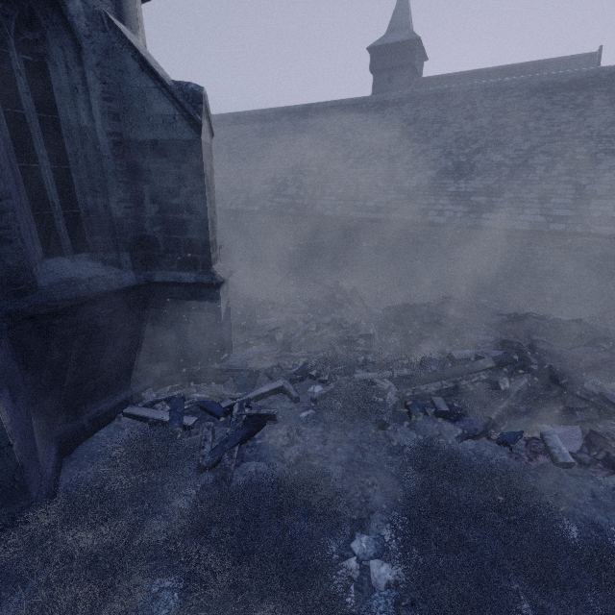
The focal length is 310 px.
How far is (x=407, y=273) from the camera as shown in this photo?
43.5ft

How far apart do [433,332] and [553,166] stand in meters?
9.08

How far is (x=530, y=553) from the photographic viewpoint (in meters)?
3.29

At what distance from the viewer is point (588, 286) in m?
10.5

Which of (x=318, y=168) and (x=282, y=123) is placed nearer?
(x=318, y=168)

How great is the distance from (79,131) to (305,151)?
47.9ft

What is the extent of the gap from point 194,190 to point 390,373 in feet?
17.4

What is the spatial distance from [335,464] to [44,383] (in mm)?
4364

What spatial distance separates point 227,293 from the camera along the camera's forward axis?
20.5 ft

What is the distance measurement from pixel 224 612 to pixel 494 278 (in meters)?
12.5

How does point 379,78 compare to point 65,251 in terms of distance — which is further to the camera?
point 379,78

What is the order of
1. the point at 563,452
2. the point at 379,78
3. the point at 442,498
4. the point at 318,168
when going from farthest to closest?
the point at 379,78
the point at 318,168
the point at 563,452
the point at 442,498

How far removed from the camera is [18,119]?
408 cm

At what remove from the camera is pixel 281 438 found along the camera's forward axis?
16.7ft

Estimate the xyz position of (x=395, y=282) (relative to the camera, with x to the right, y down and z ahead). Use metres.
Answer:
(3.61, -1.01, 12.62)

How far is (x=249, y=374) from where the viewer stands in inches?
260

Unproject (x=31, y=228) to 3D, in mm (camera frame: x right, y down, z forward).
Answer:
(-3853, -1106, 4289)

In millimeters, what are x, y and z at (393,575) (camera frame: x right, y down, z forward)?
(924, 2874, 3303)

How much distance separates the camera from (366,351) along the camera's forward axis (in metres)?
7.26

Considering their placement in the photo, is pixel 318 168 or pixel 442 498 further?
pixel 318 168

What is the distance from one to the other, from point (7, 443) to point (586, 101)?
782 inches

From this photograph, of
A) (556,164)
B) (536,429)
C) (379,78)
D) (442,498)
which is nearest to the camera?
(442,498)

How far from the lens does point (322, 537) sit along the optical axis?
11.3 ft
